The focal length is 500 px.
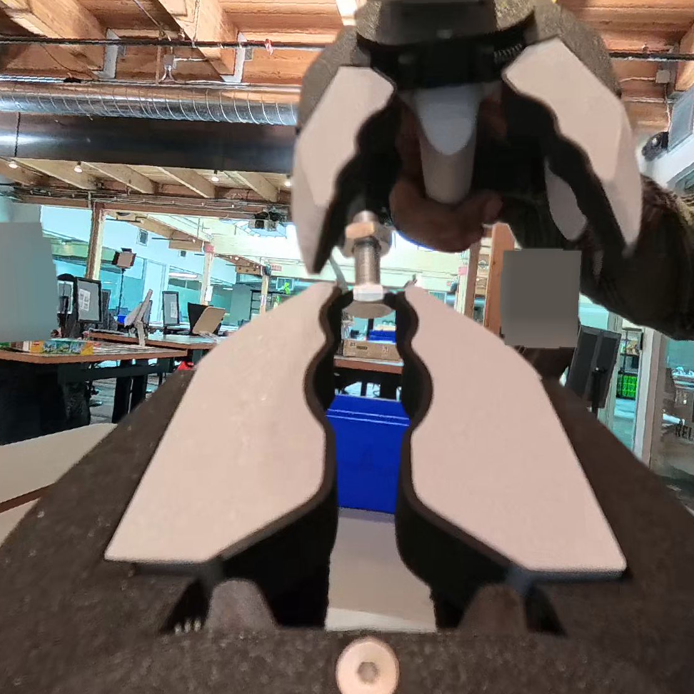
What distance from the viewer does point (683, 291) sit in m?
0.370

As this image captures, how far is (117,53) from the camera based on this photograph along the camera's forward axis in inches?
177.38

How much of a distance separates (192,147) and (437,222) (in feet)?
16.688

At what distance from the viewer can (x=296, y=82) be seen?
170.49 inches

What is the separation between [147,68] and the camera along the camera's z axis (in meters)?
4.581

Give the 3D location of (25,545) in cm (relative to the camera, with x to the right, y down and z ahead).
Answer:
(-4.0, 2.5, 6.8)

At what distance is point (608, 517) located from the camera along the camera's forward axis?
69mm

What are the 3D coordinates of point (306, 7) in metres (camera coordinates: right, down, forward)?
(-0.282, -2.628, 3.771)

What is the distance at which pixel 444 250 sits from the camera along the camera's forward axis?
0.897 feet

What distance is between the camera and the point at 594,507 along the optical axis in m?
0.070

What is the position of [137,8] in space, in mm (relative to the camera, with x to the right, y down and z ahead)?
(-1693, -2814, 4126)

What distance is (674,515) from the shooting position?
0.069 metres

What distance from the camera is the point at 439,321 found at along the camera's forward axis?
109 millimetres
